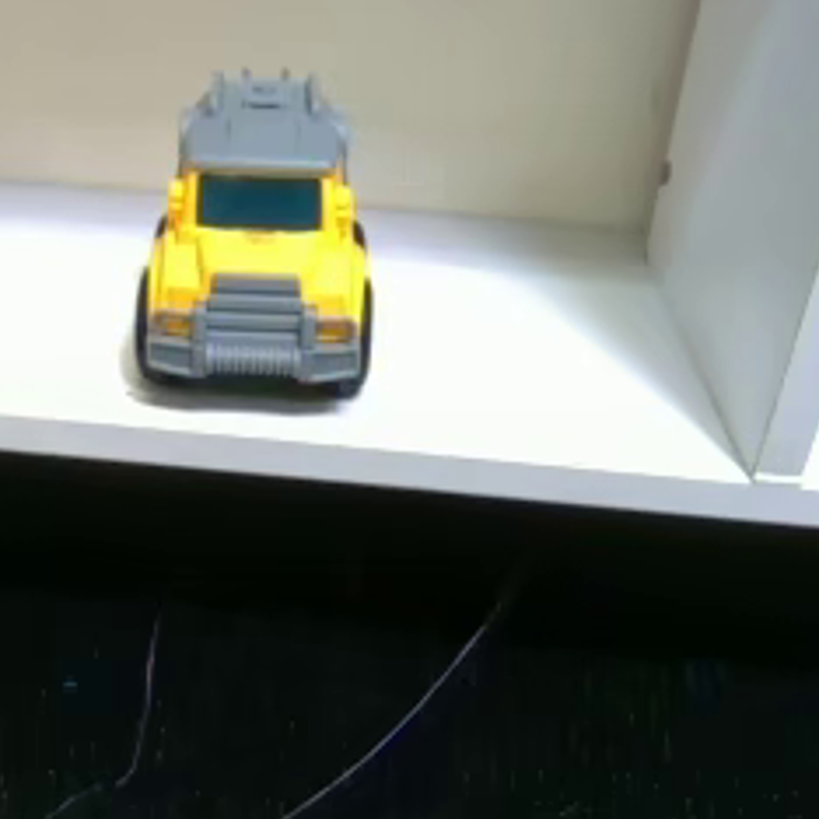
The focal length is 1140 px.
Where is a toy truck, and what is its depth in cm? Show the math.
Pixel: (253, 281)
Edges: (161, 223), (363, 240)
Apparent size = √((363 - 161)² + (240 - 223)²) = 203 px
Real size ≈ 5.3 cm
Depth = focal length · real size / apparent size = 1140 · 5.3 / 203 = 29.8 cm
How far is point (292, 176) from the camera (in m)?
0.285
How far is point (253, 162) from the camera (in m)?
0.283
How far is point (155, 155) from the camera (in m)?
0.454
